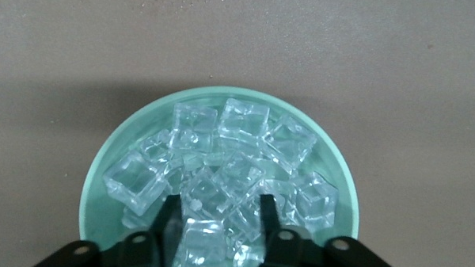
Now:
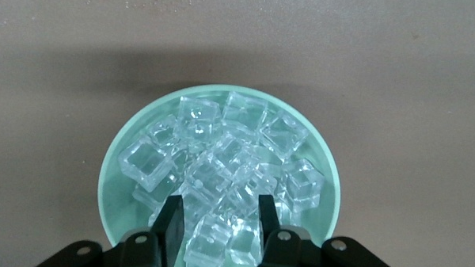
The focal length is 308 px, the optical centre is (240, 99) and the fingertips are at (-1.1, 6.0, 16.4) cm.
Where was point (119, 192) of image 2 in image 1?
[106, 217]
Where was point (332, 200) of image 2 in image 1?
[349, 219]
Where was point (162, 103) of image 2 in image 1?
[154, 109]
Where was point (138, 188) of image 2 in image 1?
[127, 212]
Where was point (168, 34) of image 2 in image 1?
[167, 36]
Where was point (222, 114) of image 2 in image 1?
[220, 123]
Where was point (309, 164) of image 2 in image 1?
[320, 177]
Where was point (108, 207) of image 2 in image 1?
[91, 233]
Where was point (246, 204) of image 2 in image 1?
[251, 227]
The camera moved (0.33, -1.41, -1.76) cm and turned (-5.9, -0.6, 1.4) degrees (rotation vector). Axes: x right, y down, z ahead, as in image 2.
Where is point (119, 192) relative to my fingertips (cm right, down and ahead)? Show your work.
Match in image 1: (106, 217)
Lens distortion: small
Corrected for the turn = (106, 217) rotated by (5.9, 0.6, -1.4) degrees = (117, 184)
Shift in y = 184 - 192 = -8 px, too small to triangulate
Depth by eye ≈ 18.0 cm
Right of the camera = (x - centre x) · depth / focal length = (119 - 240) · 18.0 / 308 = -7.1 cm
Down from the camera = (y - centre y) · depth / focal length = (192 - 99) · 18.0 / 308 = 5.4 cm
Offset = (right, down, depth) - fingertips = (-7.1, 5.4, 18.0) - (-1.1, 6.0, 16.4) = (-6.0, -0.6, 1.6) cm
Is that point where the fingertips would close? no
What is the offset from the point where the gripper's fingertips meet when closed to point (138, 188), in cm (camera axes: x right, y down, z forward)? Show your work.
Match in image 1: (127, 212)
Lens distortion: small
Corrected for the turn = (127, 212) rotated by (5.9, 0.6, -1.4) degrees = (136, 179)
Shift in y = 179 - 188 = -9 px, too small to triangulate
Depth by eye ≈ 18.7 cm
Right of the camera = (x - centre x) · depth / focal length = (138 - 240) · 18.7 / 308 = -6.2 cm
Down from the camera = (y - centre y) · depth / focal length = (188 - 99) · 18.7 / 308 = 5.4 cm
Offset = (right, down, depth) - fingertips = (-6.2, 5.4, 18.7) - (-1.1, 6.0, 16.4) = (-5.1, -0.6, 2.3) cm
Is that point where the fingertips would close? no
